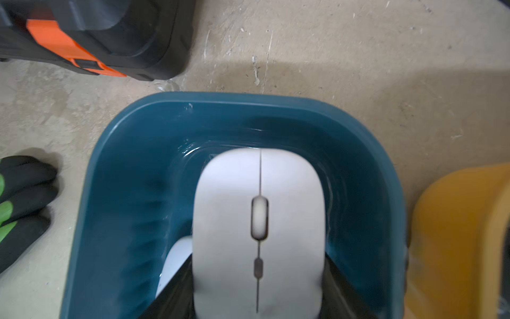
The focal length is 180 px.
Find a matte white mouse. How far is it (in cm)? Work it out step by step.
Location: (259, 216)
Edges: (192, 233), (324, 233)
Apparent size = 324 - 192 = 132 px
Actual size ~ 5.4 cm
Depth = focal length * actual size / apparent size = 180 * 5.4 / 132 = 7.4 cm
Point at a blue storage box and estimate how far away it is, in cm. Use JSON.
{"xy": [156, 146], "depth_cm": 13.3}
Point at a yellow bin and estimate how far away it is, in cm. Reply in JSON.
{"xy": [461, 215], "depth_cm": 8.9}
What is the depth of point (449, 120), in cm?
13.1
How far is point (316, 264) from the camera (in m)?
0.073
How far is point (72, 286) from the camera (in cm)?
9.8
